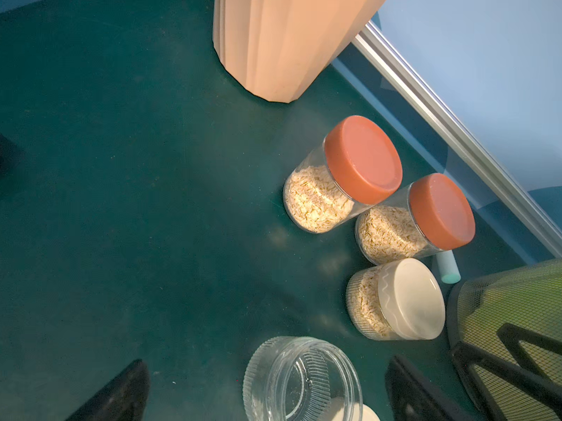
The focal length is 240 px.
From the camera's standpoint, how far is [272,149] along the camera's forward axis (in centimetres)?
31.8

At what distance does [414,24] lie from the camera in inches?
15.96

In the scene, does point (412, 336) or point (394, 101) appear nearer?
point (412, 336)

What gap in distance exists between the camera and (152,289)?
0.191 metres

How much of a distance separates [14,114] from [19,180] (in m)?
0.058

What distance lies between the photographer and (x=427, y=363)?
31.6 cm

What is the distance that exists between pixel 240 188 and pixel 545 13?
460mm

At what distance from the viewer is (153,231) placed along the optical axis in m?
0.209

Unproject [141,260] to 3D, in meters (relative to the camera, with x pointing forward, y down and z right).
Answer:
(0.196, 0.041, -0.121)

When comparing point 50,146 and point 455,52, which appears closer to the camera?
point 50,146

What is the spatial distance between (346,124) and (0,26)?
325 mm

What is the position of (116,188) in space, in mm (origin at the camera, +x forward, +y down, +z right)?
(207, -18, -150)

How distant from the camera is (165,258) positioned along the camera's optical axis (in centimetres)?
20.6

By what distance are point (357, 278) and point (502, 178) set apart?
0.406 metres

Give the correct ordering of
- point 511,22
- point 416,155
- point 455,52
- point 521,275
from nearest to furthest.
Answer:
point 521,275 → point 511,22 → point 455,52 → point 416,155

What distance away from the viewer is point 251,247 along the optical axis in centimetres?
25.1

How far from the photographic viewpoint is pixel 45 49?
0.734 feet

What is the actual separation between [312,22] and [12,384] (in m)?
0.360

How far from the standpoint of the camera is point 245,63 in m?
0.290

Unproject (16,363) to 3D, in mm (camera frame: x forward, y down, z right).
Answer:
(138, 94, -174)

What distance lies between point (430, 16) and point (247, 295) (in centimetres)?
46.9

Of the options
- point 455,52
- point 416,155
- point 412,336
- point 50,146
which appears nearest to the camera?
point 50,146

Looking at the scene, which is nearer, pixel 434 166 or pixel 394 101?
pixel 394 101
